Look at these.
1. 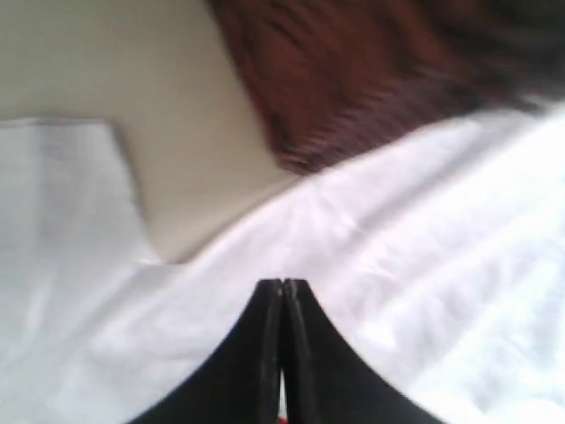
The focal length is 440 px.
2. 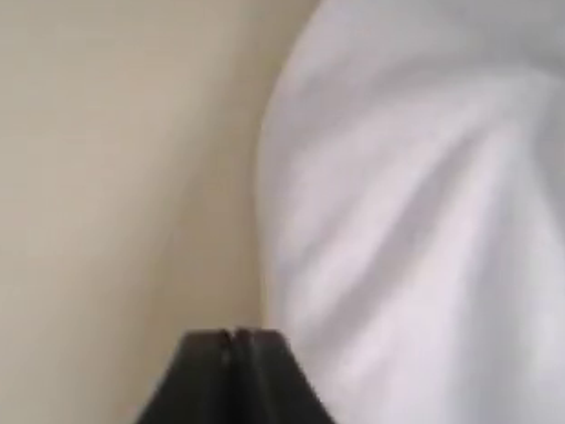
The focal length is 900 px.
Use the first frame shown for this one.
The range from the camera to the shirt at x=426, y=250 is 29 centimeters.
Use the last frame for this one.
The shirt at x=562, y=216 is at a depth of 25 centimeters.
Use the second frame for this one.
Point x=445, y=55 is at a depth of 25 centimeters.
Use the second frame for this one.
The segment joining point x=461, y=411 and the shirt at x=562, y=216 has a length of 6 centimeters.
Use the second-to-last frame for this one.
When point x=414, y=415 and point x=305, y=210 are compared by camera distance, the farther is point x=305, y=210.
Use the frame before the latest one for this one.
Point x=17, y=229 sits 25 centimeters from the camera.
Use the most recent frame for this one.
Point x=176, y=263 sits 25 centimeters from the camera.
